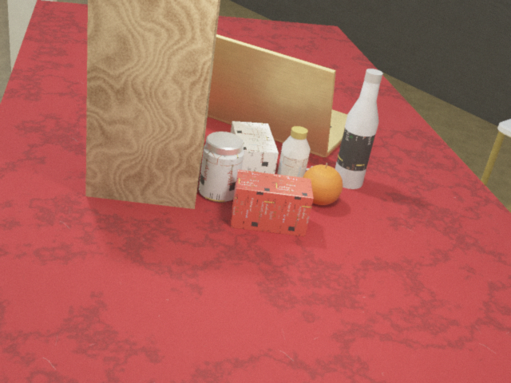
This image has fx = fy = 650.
[INFO] the bottle at (359,133) distance from lens: 1.21 m
[INFO] camera-to-box at (256,147) distance: 1.22 m
[INFO] range to the laptop at (275,94): 1.32 m
[INFO] the spot at pixel (430,376) z distance from camera: 0.86 m
[INFO] camera depth of the spot at pixel (80,129): 1.32 m
[INFO] nearer the camera, the spot at pixel (164,80) or the spot at pixel (307,136): the spot at pixel (164,80)
[INFO] depth reading for the spot at pixel (244,96): 1.36 m
[INFO] the spot at pixel (357,183) depth estimate: 1.27 m
